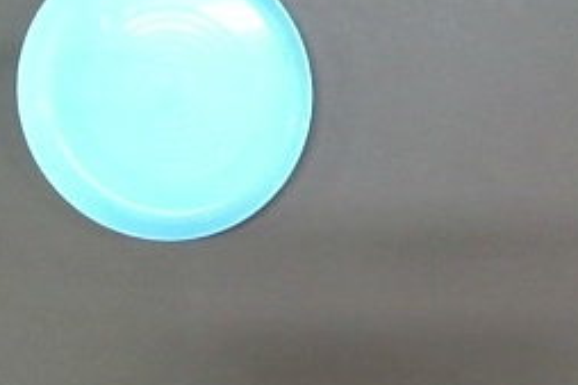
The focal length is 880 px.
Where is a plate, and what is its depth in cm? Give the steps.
Position in the image: (164, 87)
Opposite edges: (17, 92), (310, 92)
Span in pixels = 310 - 17 = 293 px
Physical span ~ 18.6 cm
Depth = focal length * physical span / span in pixels = 880 * 18.6 / 293 = 55.9 cm
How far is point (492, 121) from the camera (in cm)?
57.5
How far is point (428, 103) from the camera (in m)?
0.57
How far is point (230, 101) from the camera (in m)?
0.57
